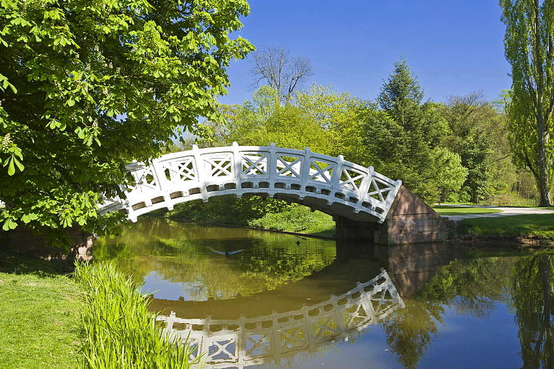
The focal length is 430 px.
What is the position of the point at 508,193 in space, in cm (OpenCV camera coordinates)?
(2248, 89, 4122)

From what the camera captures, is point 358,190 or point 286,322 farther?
point 358,190

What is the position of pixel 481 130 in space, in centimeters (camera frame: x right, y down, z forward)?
(1881, -496, 3906)

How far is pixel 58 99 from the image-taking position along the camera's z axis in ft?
20.9

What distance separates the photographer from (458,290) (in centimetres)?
996

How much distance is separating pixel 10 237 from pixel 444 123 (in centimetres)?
3737

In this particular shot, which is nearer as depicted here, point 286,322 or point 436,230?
point 286,322

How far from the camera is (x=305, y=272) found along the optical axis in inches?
498

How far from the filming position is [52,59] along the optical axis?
6266 mm

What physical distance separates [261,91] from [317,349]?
32.3 m

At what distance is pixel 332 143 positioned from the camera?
31828 millimetres

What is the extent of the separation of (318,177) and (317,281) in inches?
205

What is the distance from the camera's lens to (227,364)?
5.97m

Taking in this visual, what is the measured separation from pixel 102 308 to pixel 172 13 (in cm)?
566

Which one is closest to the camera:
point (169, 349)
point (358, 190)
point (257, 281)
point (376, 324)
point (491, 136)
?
point (169, 349)

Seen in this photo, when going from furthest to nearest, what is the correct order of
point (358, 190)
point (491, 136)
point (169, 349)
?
point (491, 136), point (358, 190), point (169, 349)

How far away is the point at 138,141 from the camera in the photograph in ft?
25.5

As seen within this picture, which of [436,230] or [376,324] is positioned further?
[436,230]

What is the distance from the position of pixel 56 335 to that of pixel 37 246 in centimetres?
757

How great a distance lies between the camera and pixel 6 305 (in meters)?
6.33

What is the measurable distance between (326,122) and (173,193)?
76.0 ft

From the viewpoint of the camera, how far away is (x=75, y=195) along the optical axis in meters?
7.18

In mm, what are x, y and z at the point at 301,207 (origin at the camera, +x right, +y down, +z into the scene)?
(1560, 1488, 27516)
